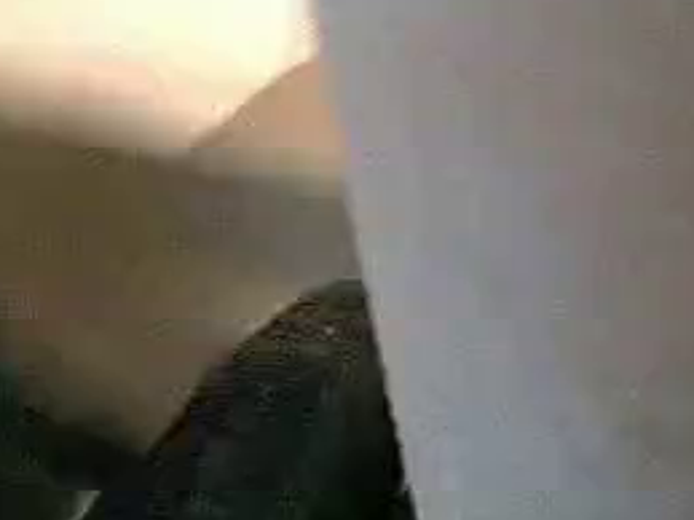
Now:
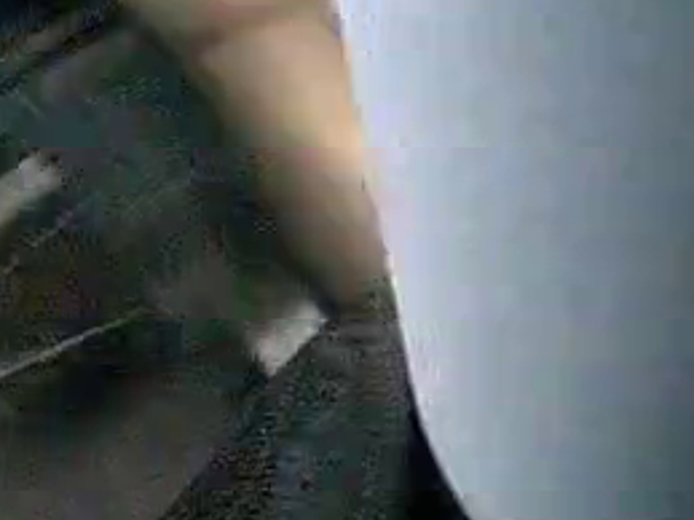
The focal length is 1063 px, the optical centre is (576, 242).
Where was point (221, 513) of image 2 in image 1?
on the gripper
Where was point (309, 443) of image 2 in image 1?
on the gripper
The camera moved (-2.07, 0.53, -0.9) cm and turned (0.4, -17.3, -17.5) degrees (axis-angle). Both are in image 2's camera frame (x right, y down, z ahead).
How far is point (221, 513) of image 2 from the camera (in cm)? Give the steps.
Same point in image 1: it moves with the camera, so can't triangulate
Depth ~ 7.0 cm
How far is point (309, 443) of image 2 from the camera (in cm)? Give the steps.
Same point in image 1: it moves with the camera, so can't triangulate
Depth ~ 7.5 cm
